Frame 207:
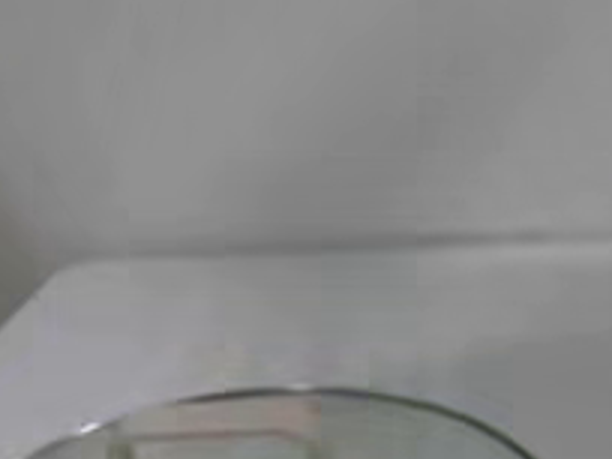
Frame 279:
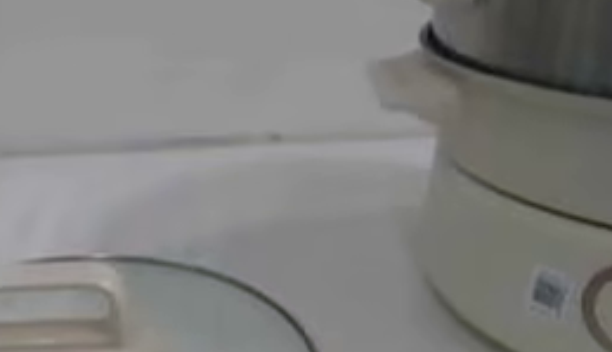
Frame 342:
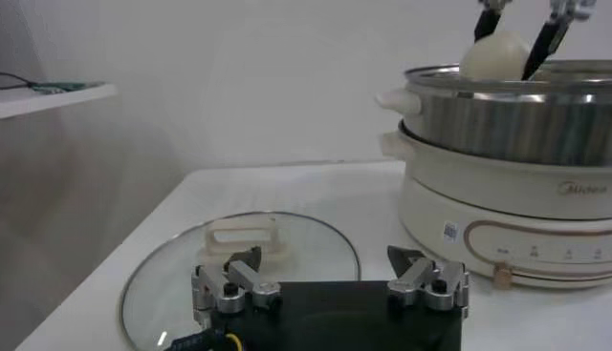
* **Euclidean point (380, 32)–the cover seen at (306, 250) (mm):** 466
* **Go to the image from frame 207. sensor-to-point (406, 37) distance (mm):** 699
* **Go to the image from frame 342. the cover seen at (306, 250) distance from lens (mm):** 426
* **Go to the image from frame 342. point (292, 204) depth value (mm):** 557
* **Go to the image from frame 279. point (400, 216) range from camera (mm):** 593
